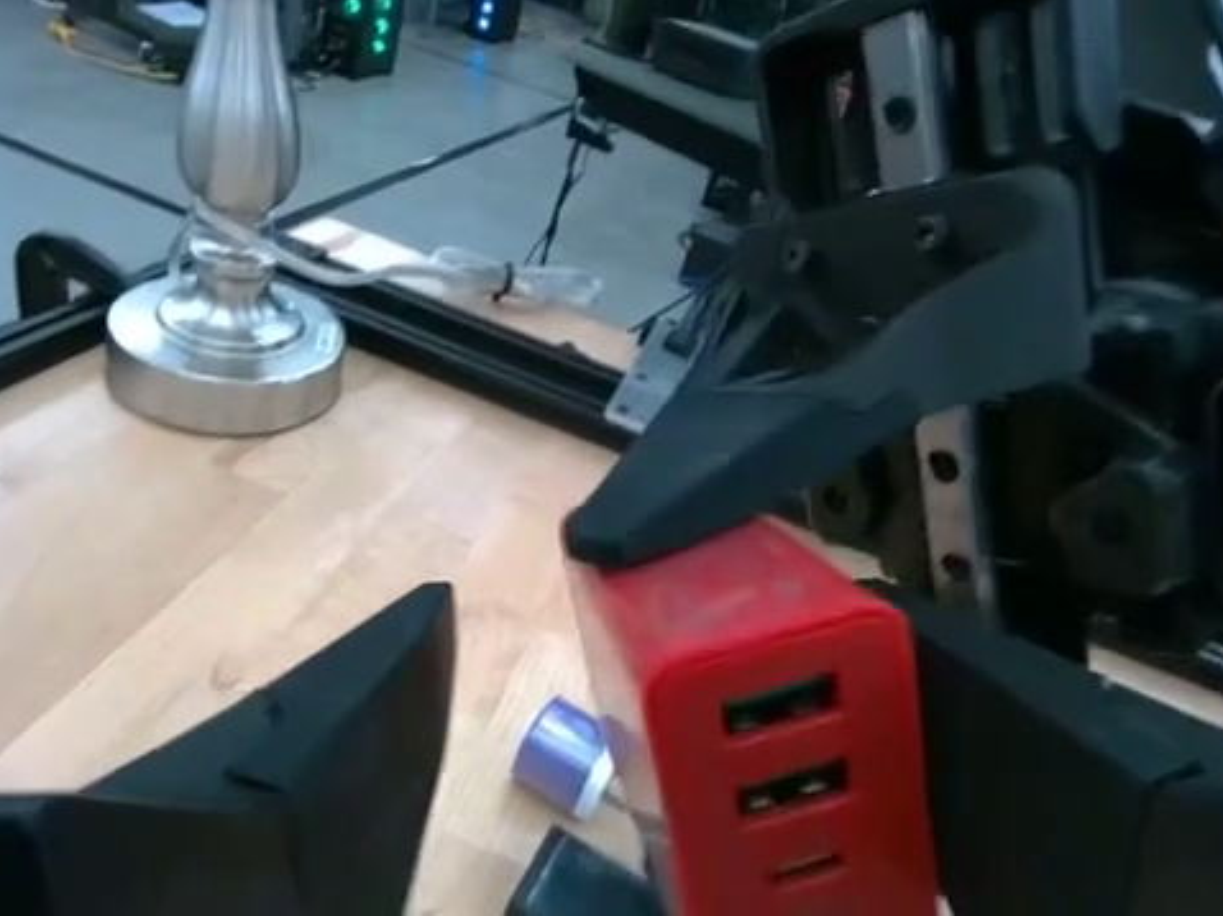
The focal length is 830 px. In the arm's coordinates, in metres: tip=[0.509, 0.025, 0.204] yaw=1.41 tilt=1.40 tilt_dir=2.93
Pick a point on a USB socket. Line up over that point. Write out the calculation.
USB socket: pixel (807, 697)
Where the gripper would land: (649, 609)
Error right in the picture ≈ 0.010 m
Error up in the picture ≈ -0.026 m
Picture right, in the arm's axes = (cos(yaw), sin(yaw)) = (cos(1.41), sin(1.41)) = (0.160, 0.987)
Picture up, in the arm's axes = (-sin(yaw), cos(yaw)) = (-0.987, 0.160)
Move = error right × picture right + error up × picture up = 0.010 × (0.160, 0.987) + (-0.026) × (-0.987, 0.160) = (0.027, 0.006) m
Target = tip + move = (0.509, 0.025) + (0.027, 0.006) = (0.536, 0.031) m
Distance to move = √(0.027² + 0.006²) = 0.028 m
Lined up before the move (within 0.02 m)? 0.028 ≥ 0.02, so no
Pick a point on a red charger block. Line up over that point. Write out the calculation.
Red charger block: pixel (750, 656)
Where the gripper would land: (649, 609)
Error right in the picture ≈ 0.002 m
Error up in the picture ≈ -0.026 m
Picture right, in the arm's axes = (cos(yaw), sin(yaw)) = (cos(1.41), sin(1.41)) = (0.160, 0.987)
Picture up, in the arm's axes = (-sin(yaw), cos(yaw)) = (-0.987, 0.160)
Move = error right × picture right + error up × picture up = 0.002 × (0.160, 0.987) + (-0.026) × (-0.987, 0.160) = (0.026, -0.002) m
Target = tip + move = (0.509, 0.025) + (0.026, -0.002) = (0.535, 0.023) m
Distance to move = √(0.026² + (-0.002)²) = 0.026 m
Lined up before the move (within 0.02 m)? 0.026 ≥ 0.02, so no
